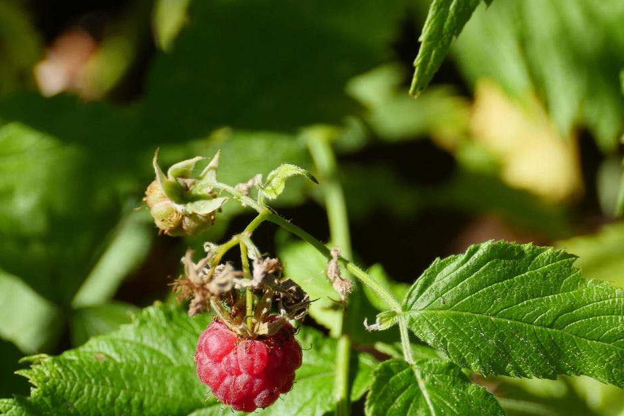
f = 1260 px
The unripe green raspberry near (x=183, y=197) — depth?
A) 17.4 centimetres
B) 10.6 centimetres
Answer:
A) 17.4 centimetres
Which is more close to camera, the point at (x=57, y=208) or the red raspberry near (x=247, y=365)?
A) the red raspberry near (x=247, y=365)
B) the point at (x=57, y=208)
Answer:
A) the red raspberry near (x=247, y=365)
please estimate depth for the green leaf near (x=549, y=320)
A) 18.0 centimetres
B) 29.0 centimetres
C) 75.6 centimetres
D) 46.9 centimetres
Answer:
A) 18.0 centimetres
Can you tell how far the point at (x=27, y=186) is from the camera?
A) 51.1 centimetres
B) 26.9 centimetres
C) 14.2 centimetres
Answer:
B) 26.9 centimetres
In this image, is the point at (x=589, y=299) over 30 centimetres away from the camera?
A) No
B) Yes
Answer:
A) No
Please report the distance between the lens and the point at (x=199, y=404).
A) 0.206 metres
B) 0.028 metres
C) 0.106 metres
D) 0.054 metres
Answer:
A) 0.206 metres
